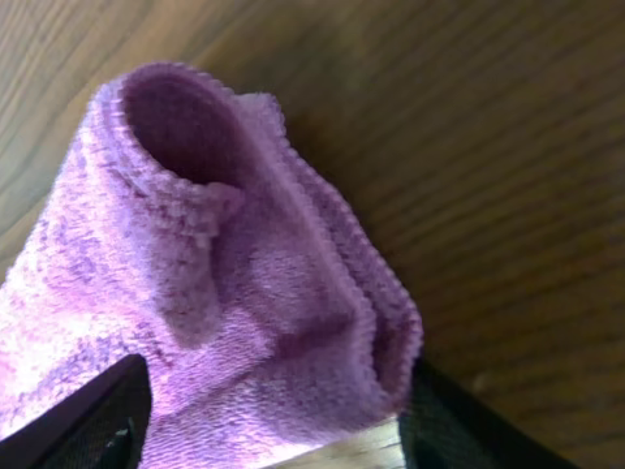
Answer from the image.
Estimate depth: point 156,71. Approximately 8.0 cm.
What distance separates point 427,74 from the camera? Approximately 8.9 cm.
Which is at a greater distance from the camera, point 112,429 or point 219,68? Point 219,68.
